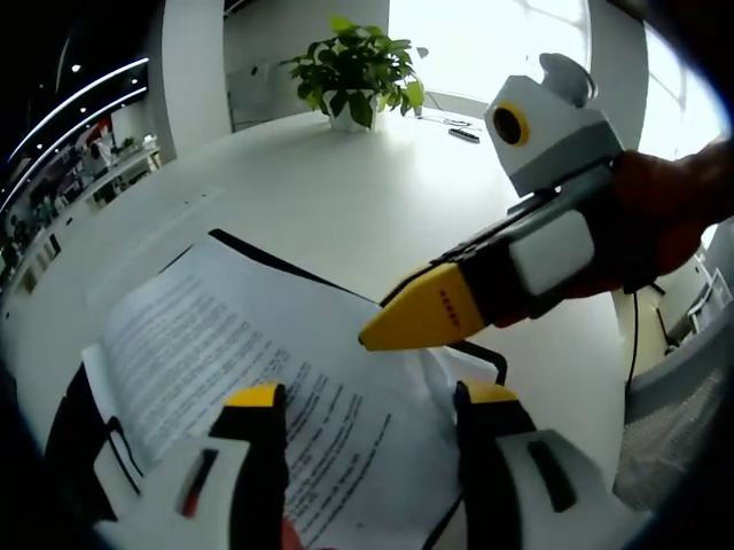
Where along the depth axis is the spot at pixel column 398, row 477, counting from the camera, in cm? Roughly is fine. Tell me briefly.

Around 8 cm.

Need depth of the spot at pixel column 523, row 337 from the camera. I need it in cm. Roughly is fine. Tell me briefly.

15 cm or so.

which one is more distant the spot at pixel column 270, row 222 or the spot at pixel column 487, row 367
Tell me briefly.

The spot at pixel column 270, row 222 is further away.

